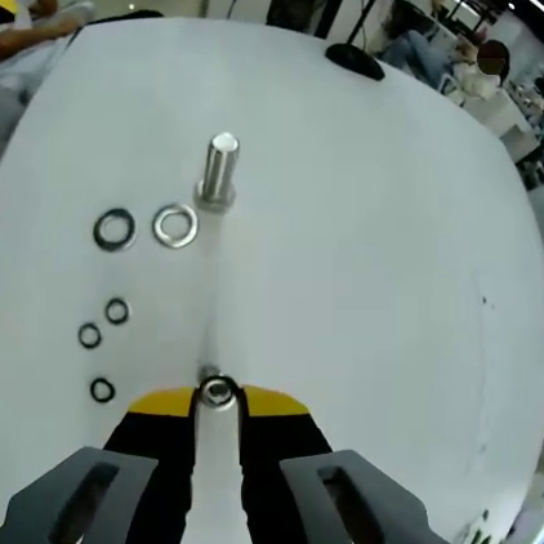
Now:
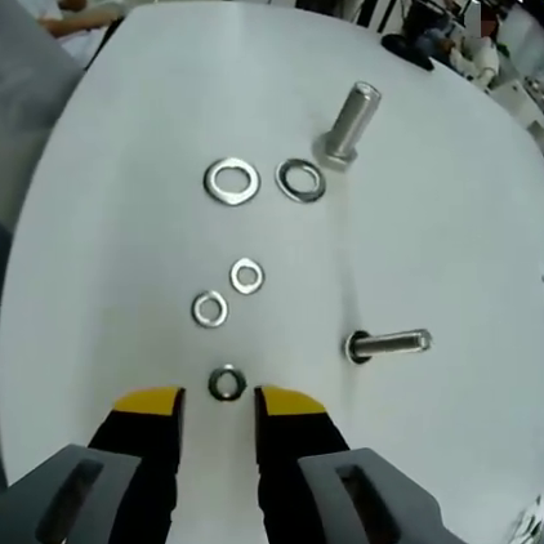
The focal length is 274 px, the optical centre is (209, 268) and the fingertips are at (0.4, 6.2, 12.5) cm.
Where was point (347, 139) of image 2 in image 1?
[218, 187]
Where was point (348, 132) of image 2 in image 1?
[217, 180]
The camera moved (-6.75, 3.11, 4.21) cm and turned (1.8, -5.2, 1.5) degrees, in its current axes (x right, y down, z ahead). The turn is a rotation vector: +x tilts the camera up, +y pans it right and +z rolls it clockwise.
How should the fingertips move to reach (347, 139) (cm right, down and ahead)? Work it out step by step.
In image 1: (218, 187)
Lens distortion: too large to triangulate
Estimated depth ≈ 14.7 cm
Right of the camera ≈ 8.9 cm
Down from the camera ≈ -8.3 cm
Offset = (right, down, depth) − fingertips = (8.9, -8.3, 14.7) − (0.4, 6.2, 12.5) = (8.5, -14.5, 2.2) cm
Between the fingers? no
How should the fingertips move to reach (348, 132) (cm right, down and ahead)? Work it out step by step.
In image 1: (217, 180)
Lens distortion: too large to triangulate
Estimated depth ≈ 14.1 cm
Right of the camera ≈ 8.8 cm
Down from the camera ≈ -8.6 cm
Offset = (right, down, depth) − fingertips = (8.8, -8.6, 14.1) − (0.4, 6.2, 12.5) = (8.4, -14.8, 1.6) cm
Between the fingers? no
